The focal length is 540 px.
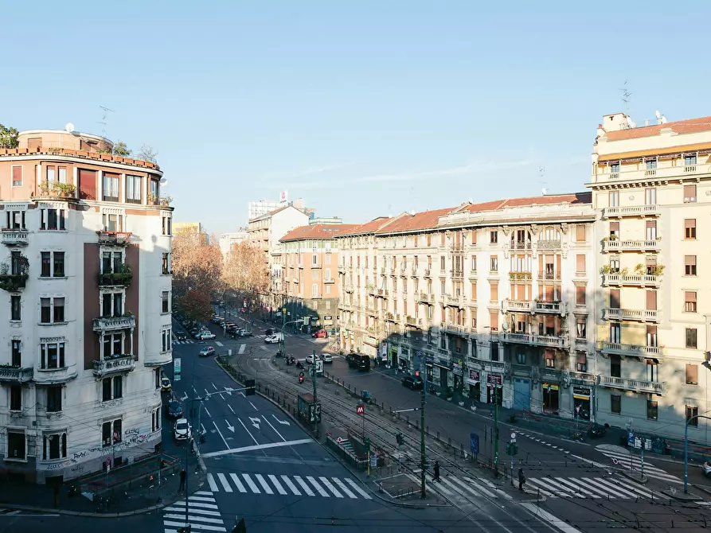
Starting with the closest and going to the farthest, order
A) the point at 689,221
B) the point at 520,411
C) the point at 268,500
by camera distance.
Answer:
the point at 268,500
the point at 689,221
the point at 520,411

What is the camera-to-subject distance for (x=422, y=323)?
72188 millimetres

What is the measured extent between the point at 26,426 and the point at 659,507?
44023mm

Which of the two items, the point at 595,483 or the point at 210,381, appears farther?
the point at 210,381

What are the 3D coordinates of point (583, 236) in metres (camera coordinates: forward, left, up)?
(53.22, -22.61, 2.97)

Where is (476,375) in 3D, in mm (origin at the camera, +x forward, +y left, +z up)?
(61688, -13931, -12602)

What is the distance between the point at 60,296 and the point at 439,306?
4391cm

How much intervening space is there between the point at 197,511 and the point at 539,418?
35205mm

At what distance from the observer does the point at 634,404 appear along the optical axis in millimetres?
50500

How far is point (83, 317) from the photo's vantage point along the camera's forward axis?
1585 inches

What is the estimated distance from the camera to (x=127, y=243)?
42.3 metres

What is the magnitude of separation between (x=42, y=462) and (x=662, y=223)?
179 feet

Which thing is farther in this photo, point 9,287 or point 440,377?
point 440,377

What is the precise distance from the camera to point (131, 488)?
3888 centimetres

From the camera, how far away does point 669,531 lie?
31531mm

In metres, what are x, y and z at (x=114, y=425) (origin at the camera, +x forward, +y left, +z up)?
(41.62, 18.74, -12.34)

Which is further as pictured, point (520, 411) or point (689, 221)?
point (520, 411)

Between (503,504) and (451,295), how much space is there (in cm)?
3285

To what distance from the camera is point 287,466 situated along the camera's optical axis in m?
42.9

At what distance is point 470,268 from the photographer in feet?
205

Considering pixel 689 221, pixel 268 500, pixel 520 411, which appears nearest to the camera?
pixel 268 500

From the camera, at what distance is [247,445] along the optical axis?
157ft

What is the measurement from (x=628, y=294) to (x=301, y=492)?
114 feet
